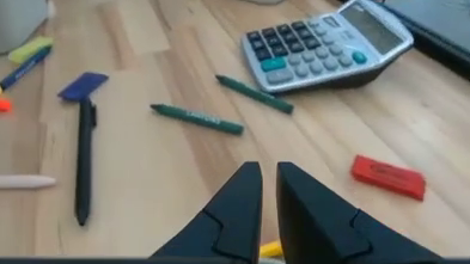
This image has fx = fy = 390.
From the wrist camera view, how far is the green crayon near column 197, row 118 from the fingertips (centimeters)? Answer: 22.0 centimeters.
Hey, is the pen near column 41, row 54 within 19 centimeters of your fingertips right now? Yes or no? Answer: No.
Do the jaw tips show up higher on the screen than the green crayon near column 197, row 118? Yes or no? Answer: No.
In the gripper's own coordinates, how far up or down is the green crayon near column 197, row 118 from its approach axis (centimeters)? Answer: 6.4 centimeters down.
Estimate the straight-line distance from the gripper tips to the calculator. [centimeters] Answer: 29.2 centimeters.
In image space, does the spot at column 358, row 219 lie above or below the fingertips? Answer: Below.
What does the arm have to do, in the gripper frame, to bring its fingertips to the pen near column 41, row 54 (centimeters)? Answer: 22.6 centimeters left, 3.3 centimeters down, 32.0 centimeters forward.
